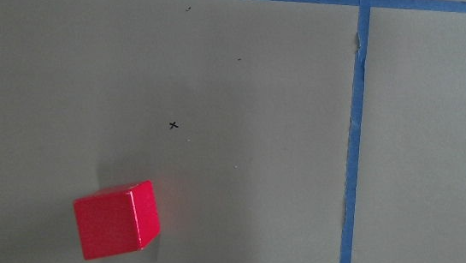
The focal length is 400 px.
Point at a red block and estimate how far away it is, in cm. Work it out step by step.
Pixel: (116, 218)
Edges: (78, 228), (156, 212)
Apparent size = √((156 - 78)² + (228 - 212)²) = 80 px
True size ≈ 6.3 cm
Distance = focal length × true size / apparent size = 400 × 6.3 / 80 = 31.5 cm
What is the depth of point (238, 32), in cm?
35.8
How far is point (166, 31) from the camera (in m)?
0.359
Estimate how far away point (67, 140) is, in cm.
36.3
